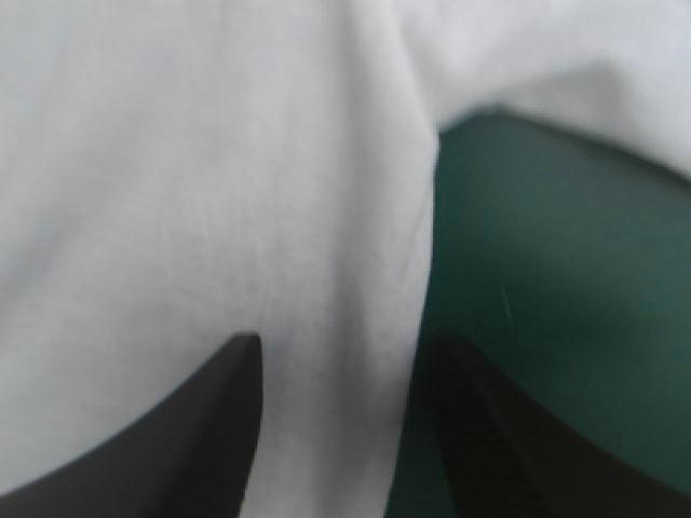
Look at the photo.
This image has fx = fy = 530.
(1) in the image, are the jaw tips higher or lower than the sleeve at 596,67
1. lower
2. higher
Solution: 1. lower
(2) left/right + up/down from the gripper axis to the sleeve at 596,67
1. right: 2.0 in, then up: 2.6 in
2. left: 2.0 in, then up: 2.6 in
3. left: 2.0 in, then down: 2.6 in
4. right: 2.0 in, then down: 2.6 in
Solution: 1. right: 2.0 in, then up: 2.6 in
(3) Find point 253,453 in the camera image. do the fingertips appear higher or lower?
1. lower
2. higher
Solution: 2. higher
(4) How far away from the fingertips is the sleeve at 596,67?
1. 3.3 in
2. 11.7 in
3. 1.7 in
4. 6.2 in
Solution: 1. 3.3 in
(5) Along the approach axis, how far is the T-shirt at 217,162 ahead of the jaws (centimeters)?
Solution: 1.7 cm
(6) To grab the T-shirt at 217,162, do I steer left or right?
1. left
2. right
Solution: 1. left
